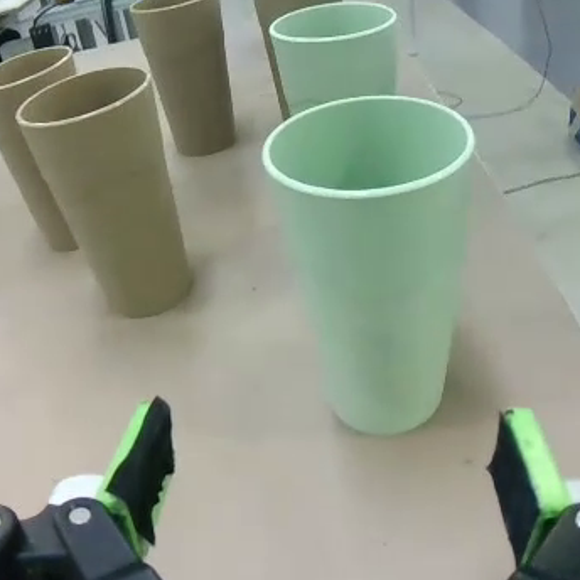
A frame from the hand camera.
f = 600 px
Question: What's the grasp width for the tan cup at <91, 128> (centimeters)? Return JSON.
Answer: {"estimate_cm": 7.0}

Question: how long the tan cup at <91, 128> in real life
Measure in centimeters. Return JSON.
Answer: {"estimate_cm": 17.1}

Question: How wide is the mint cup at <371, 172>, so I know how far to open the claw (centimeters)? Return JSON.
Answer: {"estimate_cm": 7.4}

